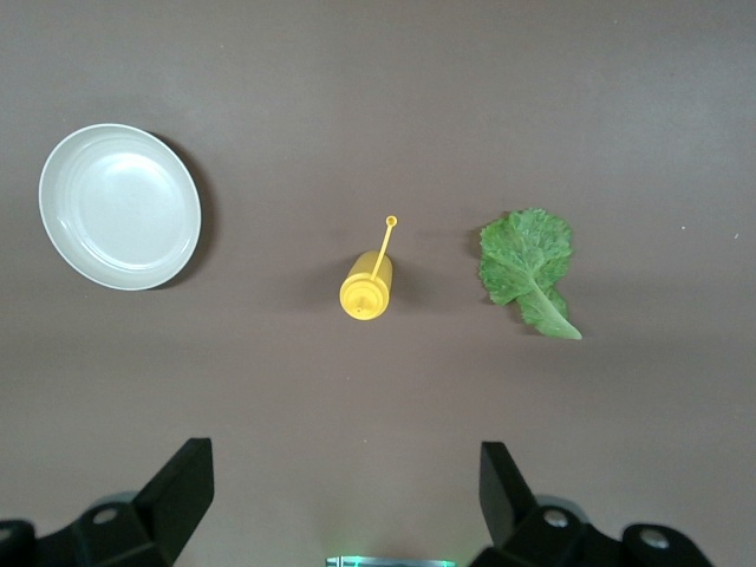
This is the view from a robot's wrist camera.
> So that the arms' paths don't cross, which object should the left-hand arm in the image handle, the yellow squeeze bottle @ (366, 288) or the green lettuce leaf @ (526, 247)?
The yellow squeeze bottle.
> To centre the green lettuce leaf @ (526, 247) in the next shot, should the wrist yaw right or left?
Right.
